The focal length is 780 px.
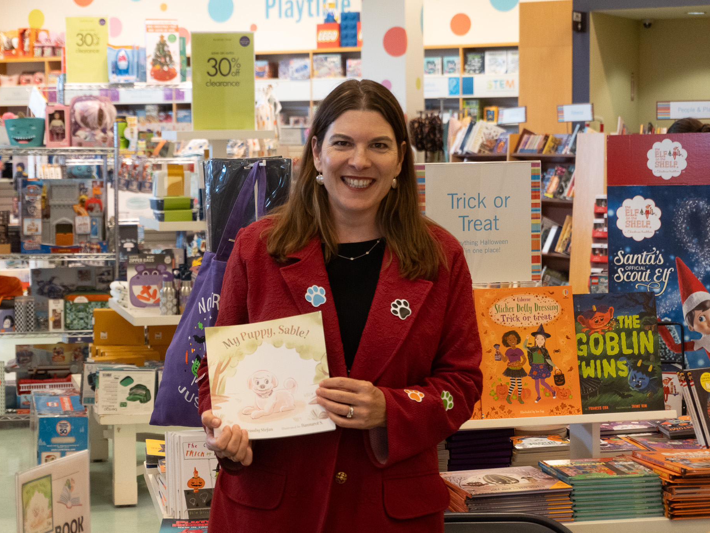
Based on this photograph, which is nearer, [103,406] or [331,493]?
[331,493]

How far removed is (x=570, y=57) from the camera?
9334 mm

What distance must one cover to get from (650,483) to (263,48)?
9.97 metres

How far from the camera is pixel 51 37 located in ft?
36.7

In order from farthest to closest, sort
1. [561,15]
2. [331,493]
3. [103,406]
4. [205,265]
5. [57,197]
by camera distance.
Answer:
[561,15]
[57,197]
[103,406]
[205,265]
[331,493]

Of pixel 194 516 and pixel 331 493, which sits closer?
pixel 331 493

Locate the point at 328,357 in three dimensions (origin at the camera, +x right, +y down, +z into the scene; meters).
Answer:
(-0.05, 0.18, 1.56)

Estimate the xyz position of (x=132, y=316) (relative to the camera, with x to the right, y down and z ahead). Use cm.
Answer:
(-116, 26, 407)

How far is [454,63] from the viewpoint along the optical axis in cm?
1105

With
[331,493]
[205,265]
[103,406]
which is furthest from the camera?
[103,406]

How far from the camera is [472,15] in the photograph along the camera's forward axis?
1110 centimetres

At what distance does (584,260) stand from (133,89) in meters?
6.98

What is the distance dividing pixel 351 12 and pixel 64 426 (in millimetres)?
8823

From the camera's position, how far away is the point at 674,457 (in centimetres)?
248

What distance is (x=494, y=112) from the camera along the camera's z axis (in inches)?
425

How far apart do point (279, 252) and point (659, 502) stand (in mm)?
1524

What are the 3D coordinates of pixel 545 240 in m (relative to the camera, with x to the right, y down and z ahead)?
(1.64, -0.22, 6.78)

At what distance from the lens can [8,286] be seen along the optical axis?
585cm

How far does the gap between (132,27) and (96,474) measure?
27.6 feet

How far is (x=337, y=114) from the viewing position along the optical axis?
5.21 ft

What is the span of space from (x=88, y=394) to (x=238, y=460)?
312cm

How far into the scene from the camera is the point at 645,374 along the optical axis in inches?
95.1

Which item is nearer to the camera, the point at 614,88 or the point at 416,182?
the point at 416,182
